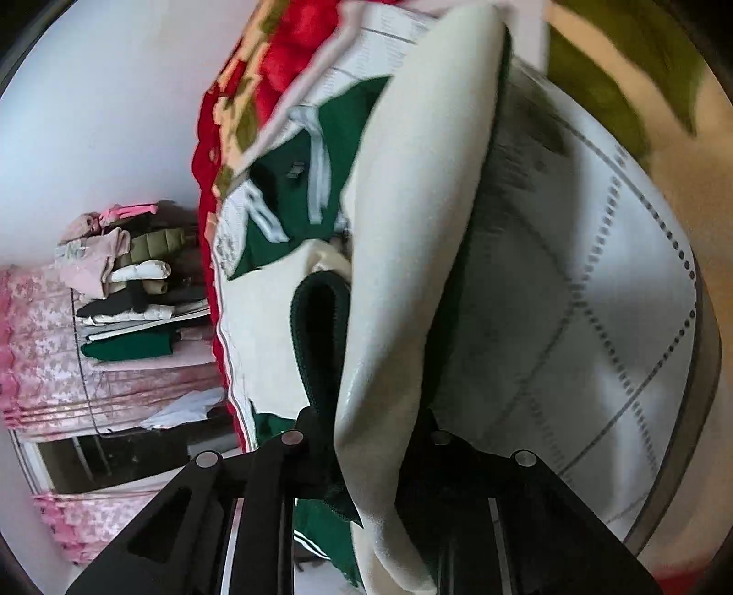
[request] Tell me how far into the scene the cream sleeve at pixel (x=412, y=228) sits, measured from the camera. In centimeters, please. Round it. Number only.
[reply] 6
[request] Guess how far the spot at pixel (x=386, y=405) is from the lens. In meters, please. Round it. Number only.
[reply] 0.07
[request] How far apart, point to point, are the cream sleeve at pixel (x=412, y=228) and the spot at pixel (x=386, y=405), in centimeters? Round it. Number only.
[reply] 4
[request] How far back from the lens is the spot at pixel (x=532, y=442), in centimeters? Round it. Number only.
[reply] 12
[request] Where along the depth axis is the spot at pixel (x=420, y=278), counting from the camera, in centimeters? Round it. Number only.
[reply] 6
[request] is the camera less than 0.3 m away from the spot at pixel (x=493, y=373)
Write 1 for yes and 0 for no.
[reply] 1
